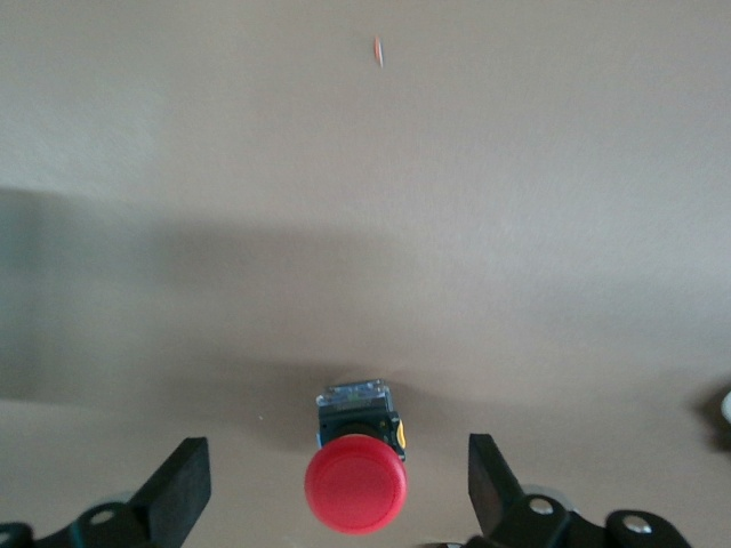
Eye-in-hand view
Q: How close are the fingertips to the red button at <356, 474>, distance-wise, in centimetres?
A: approximately 1.5 cm
